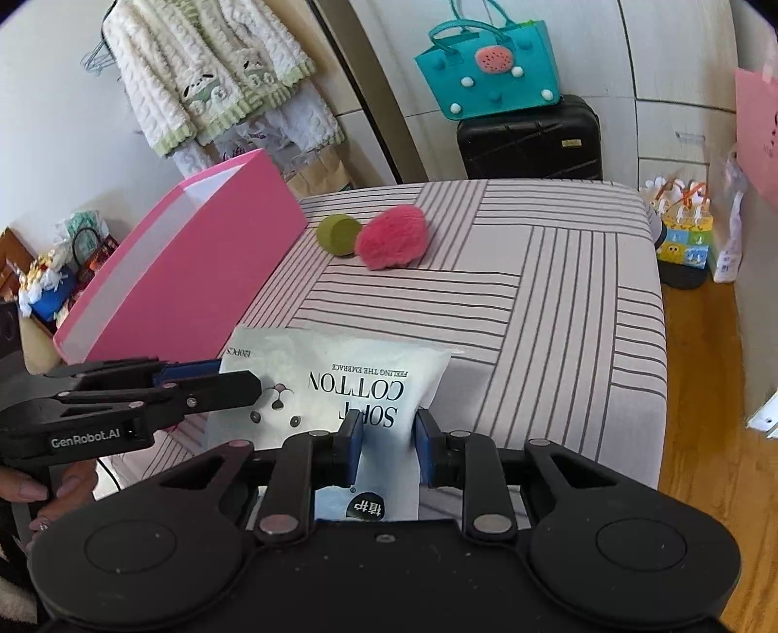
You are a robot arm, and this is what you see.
From this photo, how wide is the pink fluffy toy at <395, 238>? [cm] Answer: Around 6 cm
Please estimate how far the striped cover at <536, 280> lies from the tall pink box at <171, 295>. [cm] Answer: Around 29 cm
Which one's further back, the white cotton-pad packet at <314, 377> or the pink fluffy toy at <395, 238>? Answer: The pink fluffy toy
